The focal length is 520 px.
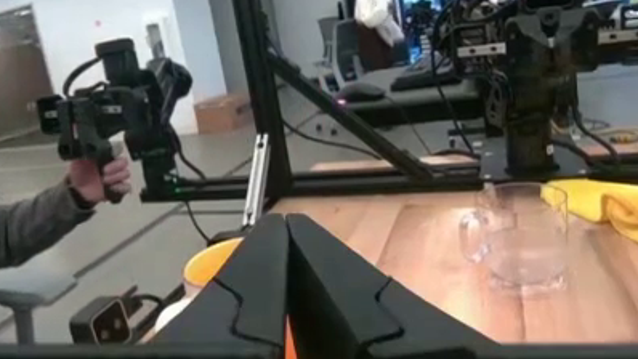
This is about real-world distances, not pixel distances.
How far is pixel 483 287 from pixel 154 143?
0.57m

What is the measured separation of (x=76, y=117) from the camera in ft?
2.18

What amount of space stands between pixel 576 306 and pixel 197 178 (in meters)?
0.63

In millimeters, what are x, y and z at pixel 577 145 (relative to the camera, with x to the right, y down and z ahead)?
(333, -47, 734)

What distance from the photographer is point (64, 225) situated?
72.2 centimetres

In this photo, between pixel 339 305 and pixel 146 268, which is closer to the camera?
pixel 339 305

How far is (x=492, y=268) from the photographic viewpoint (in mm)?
535

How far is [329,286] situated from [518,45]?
1.706 ft

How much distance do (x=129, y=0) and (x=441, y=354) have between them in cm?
552.7

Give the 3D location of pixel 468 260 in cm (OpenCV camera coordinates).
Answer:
(14.8, 8.1, 56.2)

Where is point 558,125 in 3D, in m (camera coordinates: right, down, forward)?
(0.304, -0.071, 0.719)

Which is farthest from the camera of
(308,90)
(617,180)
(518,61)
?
(308,90)

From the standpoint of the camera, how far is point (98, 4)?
4.86 m

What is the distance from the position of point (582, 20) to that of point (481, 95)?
0.709 ft

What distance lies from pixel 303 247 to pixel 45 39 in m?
5.63

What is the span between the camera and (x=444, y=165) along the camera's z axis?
31.20 inches

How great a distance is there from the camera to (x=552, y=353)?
0.04m

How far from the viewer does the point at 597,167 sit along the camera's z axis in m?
0.70

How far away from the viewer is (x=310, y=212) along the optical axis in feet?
2.46

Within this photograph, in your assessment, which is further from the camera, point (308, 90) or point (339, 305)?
point (308, 90)

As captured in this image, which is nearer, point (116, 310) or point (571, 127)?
point (116, 310)

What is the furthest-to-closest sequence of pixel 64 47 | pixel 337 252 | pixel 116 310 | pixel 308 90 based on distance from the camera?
pixel 64 47
pixel 308 90
pixel 116 310
pixel 337 252

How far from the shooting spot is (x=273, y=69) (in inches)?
30.56
